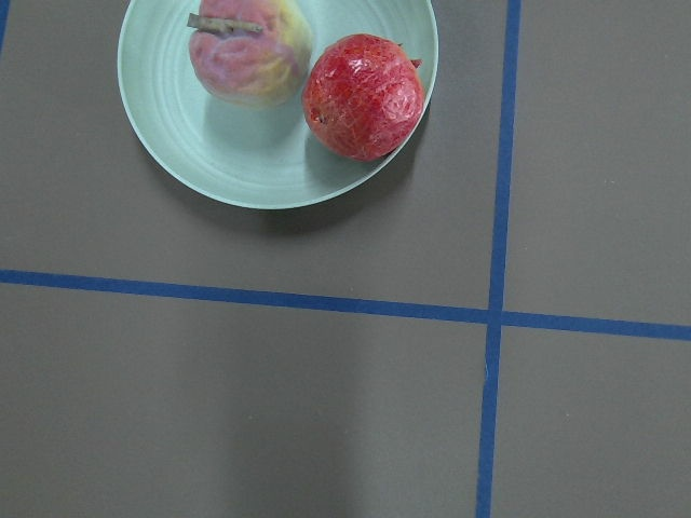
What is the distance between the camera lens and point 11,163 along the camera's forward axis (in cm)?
38.4

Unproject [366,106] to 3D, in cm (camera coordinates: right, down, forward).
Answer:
(1.2, -9.1, 29.9)

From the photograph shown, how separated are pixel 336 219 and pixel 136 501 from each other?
24.9cm

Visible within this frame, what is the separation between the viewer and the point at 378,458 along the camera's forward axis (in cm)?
35.4

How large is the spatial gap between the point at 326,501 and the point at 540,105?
0.33 m

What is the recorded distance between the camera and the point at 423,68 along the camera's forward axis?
0.36 m

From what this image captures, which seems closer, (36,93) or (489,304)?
(489,304)

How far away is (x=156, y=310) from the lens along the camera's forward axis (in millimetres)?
369

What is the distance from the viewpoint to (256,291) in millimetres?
368

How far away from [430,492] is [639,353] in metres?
0.18

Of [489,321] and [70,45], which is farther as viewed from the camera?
[70,45]

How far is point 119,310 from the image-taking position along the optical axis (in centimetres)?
37.0

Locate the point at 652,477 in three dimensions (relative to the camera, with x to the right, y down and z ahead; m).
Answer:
(0.214, 0.154, 0.345)

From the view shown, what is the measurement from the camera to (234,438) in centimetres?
35.8

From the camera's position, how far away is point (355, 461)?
0.35m

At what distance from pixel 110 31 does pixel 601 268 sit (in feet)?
1.36

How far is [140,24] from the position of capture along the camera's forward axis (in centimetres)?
36.6

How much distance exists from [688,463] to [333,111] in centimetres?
34.2

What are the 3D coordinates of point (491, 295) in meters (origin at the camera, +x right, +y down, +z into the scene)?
(0.106, 0.028, 0.361)

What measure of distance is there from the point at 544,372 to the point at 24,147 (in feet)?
1.40

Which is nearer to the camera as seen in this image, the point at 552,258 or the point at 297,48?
the point at 297,48

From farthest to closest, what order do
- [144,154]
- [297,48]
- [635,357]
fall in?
[144,154]
[635,357]
[297,48]

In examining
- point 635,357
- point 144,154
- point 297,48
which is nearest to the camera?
point 297,48
